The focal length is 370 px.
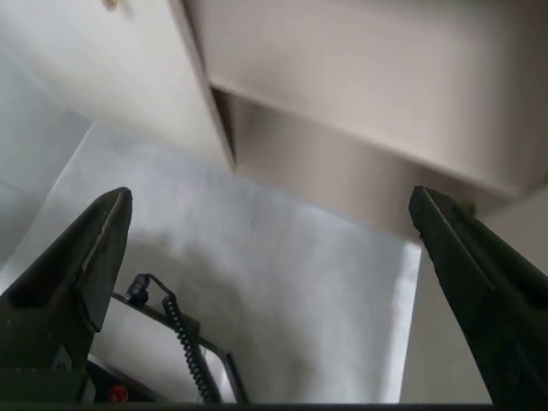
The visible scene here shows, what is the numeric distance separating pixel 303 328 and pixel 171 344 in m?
0.280

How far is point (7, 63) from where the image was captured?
0.660 metres

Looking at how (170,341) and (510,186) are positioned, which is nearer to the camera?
(510,186)

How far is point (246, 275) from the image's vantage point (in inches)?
31.86

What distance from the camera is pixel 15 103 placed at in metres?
0.711

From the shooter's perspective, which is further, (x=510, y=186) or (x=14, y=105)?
(x=14, y=105)

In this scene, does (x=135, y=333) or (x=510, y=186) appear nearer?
(x=510, y=186)

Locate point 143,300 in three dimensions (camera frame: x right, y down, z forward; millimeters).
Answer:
(-234, 171, 652)

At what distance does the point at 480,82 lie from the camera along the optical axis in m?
0.470

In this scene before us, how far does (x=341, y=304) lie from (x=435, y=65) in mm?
493

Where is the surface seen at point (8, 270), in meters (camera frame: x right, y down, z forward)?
(-0.637, 0.155, 0.847)

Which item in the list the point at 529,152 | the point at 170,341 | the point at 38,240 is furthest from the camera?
the point at 38,240

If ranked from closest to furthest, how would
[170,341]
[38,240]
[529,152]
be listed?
[529,152]
[170,341]
[38,240]

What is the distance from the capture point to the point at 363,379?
0.755m

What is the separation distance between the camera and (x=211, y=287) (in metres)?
0.812

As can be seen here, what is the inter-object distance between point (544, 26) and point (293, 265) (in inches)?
22.01

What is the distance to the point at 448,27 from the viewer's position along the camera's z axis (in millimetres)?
482

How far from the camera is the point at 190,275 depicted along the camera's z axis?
0.822m

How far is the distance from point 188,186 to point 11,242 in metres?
0.446

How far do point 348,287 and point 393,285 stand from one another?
0.090 meters

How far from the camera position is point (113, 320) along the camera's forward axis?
2.063 feet

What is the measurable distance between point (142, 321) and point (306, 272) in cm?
34.7

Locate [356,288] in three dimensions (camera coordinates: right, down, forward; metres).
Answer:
(0.170, 0.173, 0.793)
